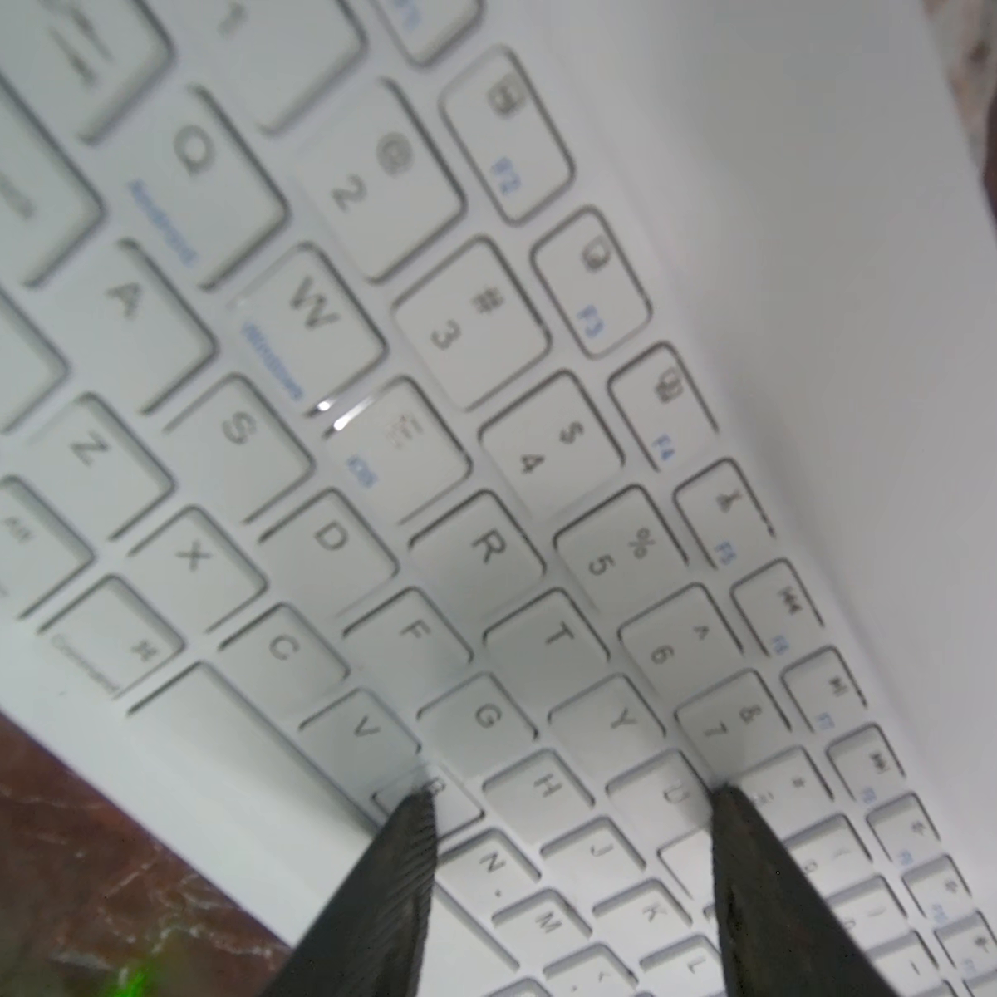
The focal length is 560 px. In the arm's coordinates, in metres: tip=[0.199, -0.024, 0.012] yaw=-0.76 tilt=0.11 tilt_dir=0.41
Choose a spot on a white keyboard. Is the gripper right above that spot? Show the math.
White keyboard: pixel (251, 375)
Where the gripper would land: (568, 812)
Offset right in the picture ≈ -0.039 m
Offset up in the picture ≈ 0.070 m
Picture right, in the arm's axes = (cos(yaw), sin(yaw)) = (cos(-0.76), sin(-0.76)) = (0.725, -0.689)
Picture up, in the arm's axes = (-sin(yaw), cos(yaw)) = (0.689, 0.725)
Move = offset right * picture right + offset up * picture up = -0.039 * (0.725, -0.689) + 0.070 * (0.689, 0.725) = (0.020, 0.078) m
Target = tip + move = (0.199, -0.024) + (0.020, 0.078) = (0.219, 0.054) m
Length of the move = sqrt(0.020^2 + 0.078^2) = 0.081 m
Lined up (within 0.02 m)? 0.081 >= 0.02, so no
